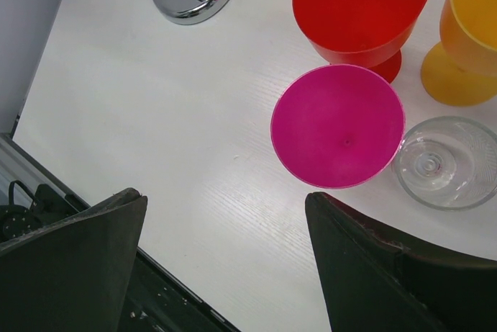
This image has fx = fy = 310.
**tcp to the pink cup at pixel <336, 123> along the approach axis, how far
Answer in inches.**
4.9 in.

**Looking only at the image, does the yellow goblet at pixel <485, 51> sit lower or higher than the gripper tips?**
Higher.

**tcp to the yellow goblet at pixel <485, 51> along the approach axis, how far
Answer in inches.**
3.1 in.

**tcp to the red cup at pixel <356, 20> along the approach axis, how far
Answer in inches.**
7.1 in.

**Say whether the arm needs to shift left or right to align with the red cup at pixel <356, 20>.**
Right.

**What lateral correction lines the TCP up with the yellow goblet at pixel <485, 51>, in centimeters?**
Right: 14.9 cm.

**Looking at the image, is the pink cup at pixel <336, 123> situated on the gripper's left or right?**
Right.

